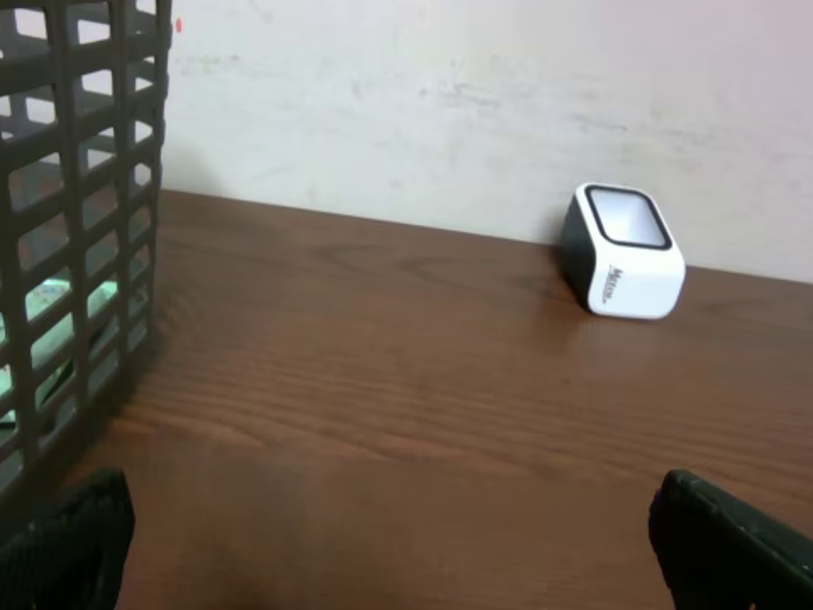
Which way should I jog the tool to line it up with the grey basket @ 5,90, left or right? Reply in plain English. With respect to the fingers, the grey basket @ 5,90 is located on the left.
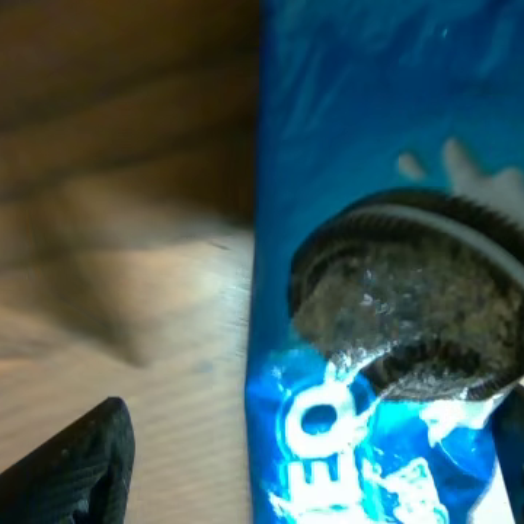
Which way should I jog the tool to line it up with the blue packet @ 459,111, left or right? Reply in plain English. With respect to the fingers, the blue packet @ 459,111 is located on the right.
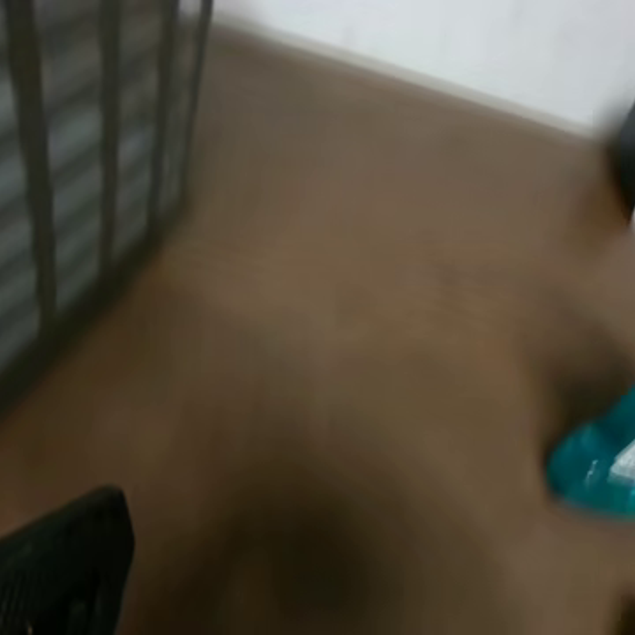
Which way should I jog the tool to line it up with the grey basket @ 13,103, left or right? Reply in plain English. With respect to the fingers, the grey basket @ 13,103 is located on the left.
